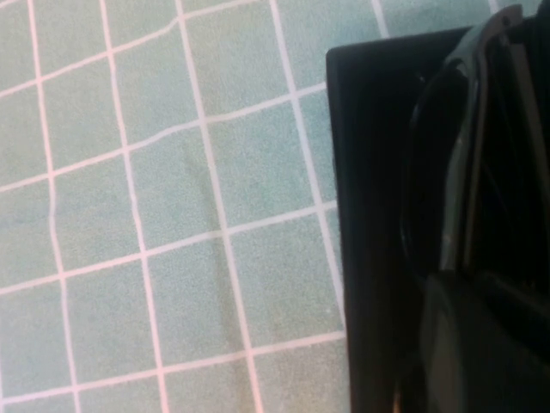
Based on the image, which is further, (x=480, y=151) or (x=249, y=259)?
(x=249, y=259)

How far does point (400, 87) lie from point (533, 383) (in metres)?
0.111

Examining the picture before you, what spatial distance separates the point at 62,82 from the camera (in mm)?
243

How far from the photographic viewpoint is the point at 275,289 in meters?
0.198

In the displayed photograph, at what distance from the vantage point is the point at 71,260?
227 mm

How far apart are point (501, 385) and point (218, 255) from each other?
145mm

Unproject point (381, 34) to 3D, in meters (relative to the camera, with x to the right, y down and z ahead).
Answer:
(0.044, -0.069, 0.203)

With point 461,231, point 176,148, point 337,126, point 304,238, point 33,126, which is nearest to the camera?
point 461,231

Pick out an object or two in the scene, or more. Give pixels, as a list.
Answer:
- glasses (455,172)

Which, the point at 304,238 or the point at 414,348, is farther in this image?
the point at 304,238

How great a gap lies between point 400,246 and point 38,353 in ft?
0.533

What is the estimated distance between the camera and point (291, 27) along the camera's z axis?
0.703 feet

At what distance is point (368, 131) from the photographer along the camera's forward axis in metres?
0.163

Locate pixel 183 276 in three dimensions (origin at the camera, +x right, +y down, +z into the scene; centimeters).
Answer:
(-3.4, 2.6, 20.9)

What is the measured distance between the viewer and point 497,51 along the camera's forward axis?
133 millimetres

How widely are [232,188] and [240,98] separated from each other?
0.126ft

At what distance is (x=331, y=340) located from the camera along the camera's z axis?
0.620 ft

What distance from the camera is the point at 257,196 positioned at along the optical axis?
0.677ft
